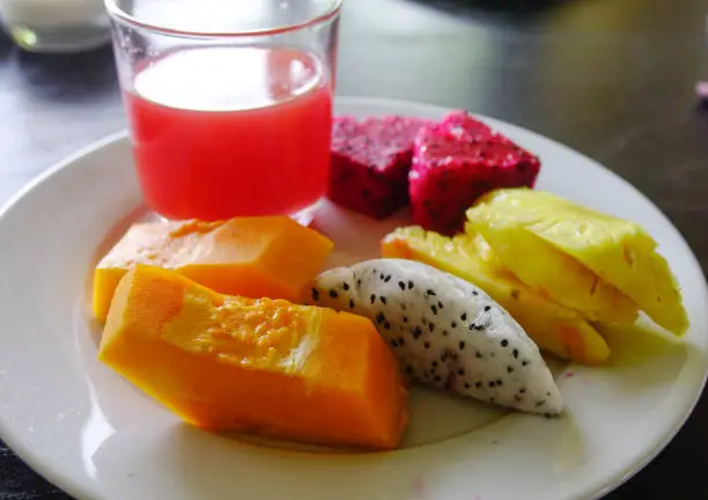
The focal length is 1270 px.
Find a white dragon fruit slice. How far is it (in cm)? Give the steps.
Pixel: (444, 332)
Opposite edges: (331, 270), (560, 399)
Span in pixels = √((560 - 331)² + (399 - 270)²) = 263 px
Real span ≈ 7.3 cm
Depth = focal length × real span / span in pixels = 1270 × 7.3 / 263 = 35.3 cm
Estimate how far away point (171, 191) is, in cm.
41.4
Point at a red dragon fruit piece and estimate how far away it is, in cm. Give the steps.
Pixel: (462, 170)
Opposite edges: (411, 199), (513, 142)
Span in pixels = √((513 - 411)² + (199 - 142)²) = 117 px
Real span ≈ 3.8 cm
Depth = focal length × real span / span in pixels = 1270 × 3.8 / 117 = 41.2 cm
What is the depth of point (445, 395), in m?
0.360
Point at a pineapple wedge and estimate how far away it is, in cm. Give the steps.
Pixel: (503, 291)
Opposite edges: (399, 228), (607, 355)
Span in pixels = √((607 - 399)² + (355 - 228)²) = 244 px
Real span ≈ 7.2 cm
Depth = focal length × real span / span in pixels = 1270 × 7.2 / 244 = 37.5 cm
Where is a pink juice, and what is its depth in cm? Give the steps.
Pixel: (231, 131)
Opposite edges: (132, 138), (331, 124)
Span in pixels = √((331 - 132)² + (138 - 124)²) = 199 px
Real span ≈ 6.4 cm
Depth = focal length × real span / span in pixels = 1270 × 6.4 / 199 = 40.8 cm
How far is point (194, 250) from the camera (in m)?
0.377
